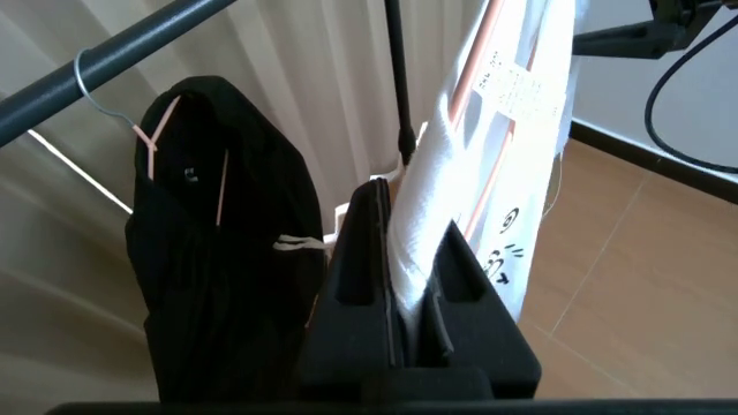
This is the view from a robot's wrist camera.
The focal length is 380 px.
What's the as-the-crow-flies distance from the spot at (166, 276) to the spot at (38, 166)?
1) 18.0 centimeters 2) 11.0 centimeters 3) 47.6 centimeters 4) 29.2 centimeters

3

Find the distance between the spot at (589, 379) and the camera.
1) 50.0 centimeters 2) 108.8 centimeters

2

camera-to-spot at (580, 208) minus camera-to-spot at (38, 166)?
1) 39.4 centimeters 2) 79.5 centimeters 3) 160.4 centimeters

2

